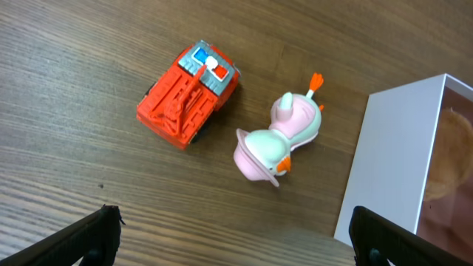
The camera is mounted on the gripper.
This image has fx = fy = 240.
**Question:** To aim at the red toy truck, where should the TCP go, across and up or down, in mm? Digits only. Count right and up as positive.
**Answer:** [-34, 21]

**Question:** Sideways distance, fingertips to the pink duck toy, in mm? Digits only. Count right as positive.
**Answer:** 28

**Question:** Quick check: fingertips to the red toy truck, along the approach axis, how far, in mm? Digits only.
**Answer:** 104

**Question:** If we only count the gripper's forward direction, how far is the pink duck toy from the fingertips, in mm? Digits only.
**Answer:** 122

